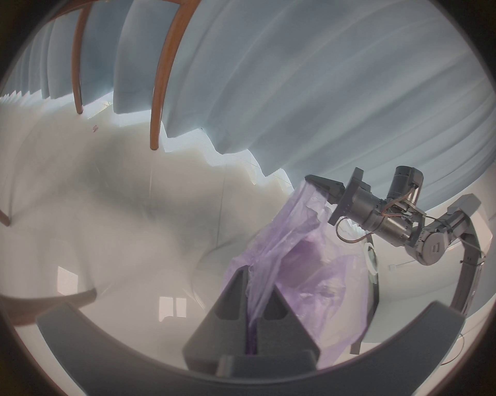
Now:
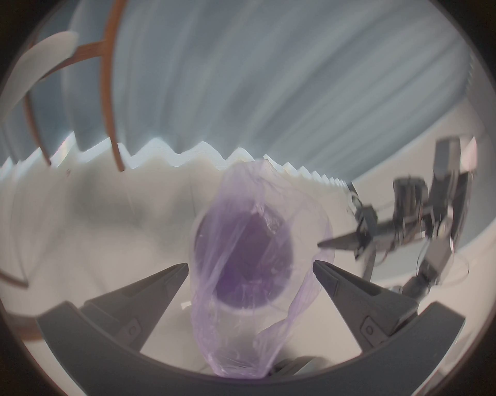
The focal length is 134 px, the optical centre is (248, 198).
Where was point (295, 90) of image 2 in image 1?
[355, 126]
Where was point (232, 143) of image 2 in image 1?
[277, 162]
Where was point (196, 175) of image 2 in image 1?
[231, 183]
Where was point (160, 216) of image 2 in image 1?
[180, 214]
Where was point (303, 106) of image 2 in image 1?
[358, 145]
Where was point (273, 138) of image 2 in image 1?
[318, 168]
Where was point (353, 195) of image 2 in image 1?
[369, 246]
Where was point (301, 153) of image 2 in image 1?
hidden
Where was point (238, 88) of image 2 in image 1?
[304, 106]
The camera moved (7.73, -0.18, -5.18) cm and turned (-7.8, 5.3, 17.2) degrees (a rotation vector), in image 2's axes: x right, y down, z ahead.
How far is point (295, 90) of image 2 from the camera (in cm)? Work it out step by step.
Match in image 1: (355, 126)
Lens distortion: too large to triangulate
Depth by eye ≈ 41.0 cm
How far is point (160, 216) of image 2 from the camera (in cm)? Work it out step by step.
Match in image 1: (180, 214)
Lens distortion: too large to triangulate
Depth by eye ≈ 37.7 cm
